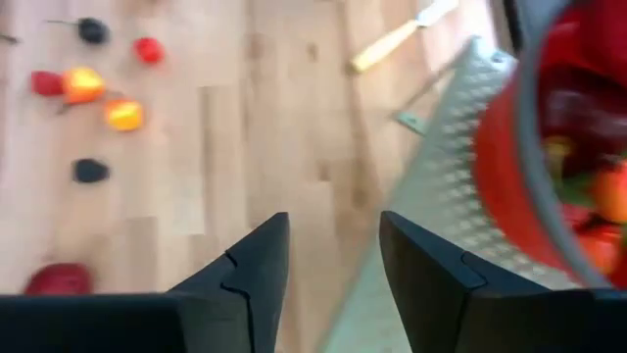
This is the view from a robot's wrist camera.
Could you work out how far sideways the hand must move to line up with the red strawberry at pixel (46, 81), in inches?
10.2 inches left
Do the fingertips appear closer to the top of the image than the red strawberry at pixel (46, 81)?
no
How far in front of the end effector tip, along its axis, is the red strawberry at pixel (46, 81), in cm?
21.0 centimeters
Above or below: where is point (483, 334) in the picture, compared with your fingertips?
below
